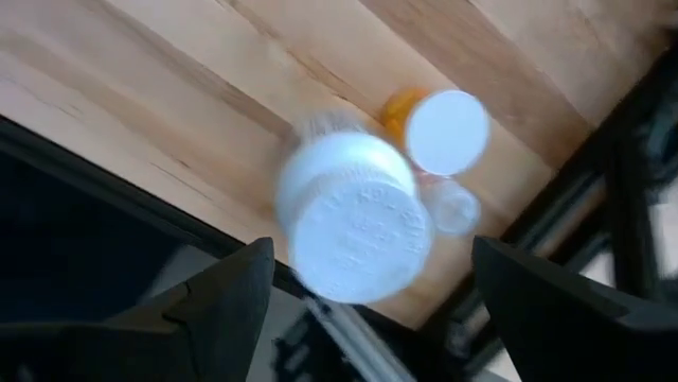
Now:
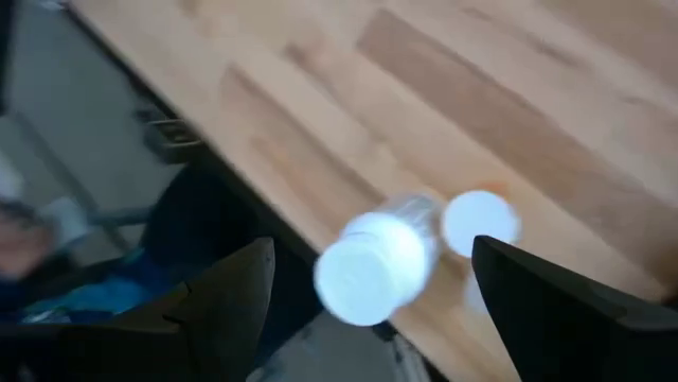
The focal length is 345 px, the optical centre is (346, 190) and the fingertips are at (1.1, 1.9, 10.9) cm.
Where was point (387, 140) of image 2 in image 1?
[277, 34]
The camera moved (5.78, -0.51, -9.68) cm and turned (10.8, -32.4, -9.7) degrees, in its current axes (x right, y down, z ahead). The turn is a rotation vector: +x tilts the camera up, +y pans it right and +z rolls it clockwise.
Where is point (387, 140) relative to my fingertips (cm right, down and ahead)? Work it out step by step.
Same point in image 1: (277, 34)
Lens distortion: small
Without the rotation = (277, 34) rotated by (-10.8, 32.4, 9.7) degrees = (500, 108)
Parallax in x = 500 - 387 = 113 px
Pixels from centre = 500 - 346 = 154 px
Depth = (focal length * move right - pixels from centre * move ahead) / parallax = (345 * 5.78 - 154 * (-9.68)) / 113 = (1994.1 - (-1490.72)) / 113 = 3484.82 / 113 = 30.8 cm
Right of the camera = (x - centre x) * depth / focal length = (387 - 346) * 30.8 / 345 = 3.7 cm
Down from the camera = (y - centre y) * depth / focal length = (140 - 190) * 30.8 / 345 = -4.5 cm
Offset = (right, down, depth) - fingertips = (3.7, -4.5, 30.8) - (1.1, 1.9, 10.9) = (2.6, -6.4, 19.9) cm
Would the fingertips close on that exact spot? no
